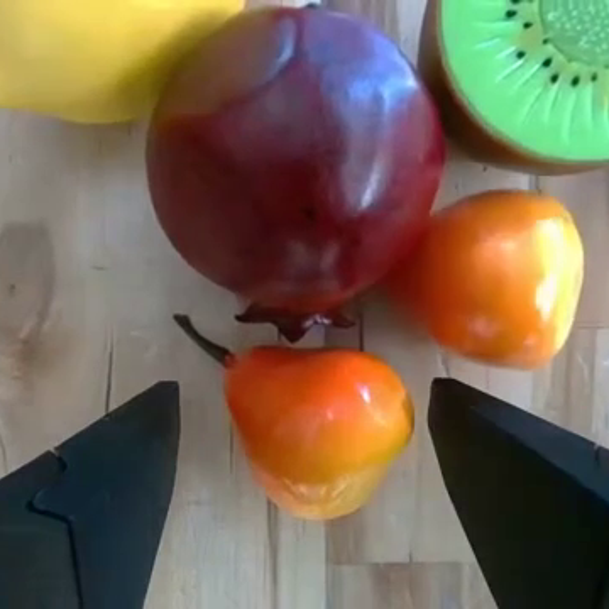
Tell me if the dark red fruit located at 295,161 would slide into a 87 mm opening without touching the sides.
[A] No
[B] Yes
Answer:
[B]
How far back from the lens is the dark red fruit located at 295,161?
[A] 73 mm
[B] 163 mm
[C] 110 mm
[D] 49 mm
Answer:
[A]
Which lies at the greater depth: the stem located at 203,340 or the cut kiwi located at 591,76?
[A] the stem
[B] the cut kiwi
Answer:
[A]
